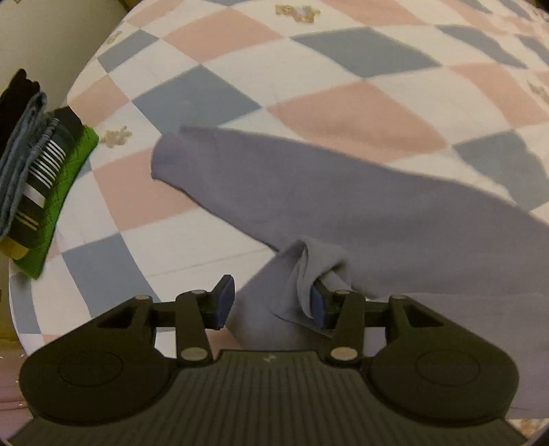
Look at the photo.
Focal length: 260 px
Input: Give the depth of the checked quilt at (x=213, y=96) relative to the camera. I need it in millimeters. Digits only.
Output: 321
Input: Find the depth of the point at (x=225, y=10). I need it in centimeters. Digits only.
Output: 34.0
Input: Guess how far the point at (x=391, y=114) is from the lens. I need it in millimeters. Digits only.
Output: 268
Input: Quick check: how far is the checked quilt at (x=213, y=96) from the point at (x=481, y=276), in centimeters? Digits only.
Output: 39.1
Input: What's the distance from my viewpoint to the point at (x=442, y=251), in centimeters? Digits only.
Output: 20.5
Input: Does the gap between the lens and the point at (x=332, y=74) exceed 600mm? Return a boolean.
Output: false
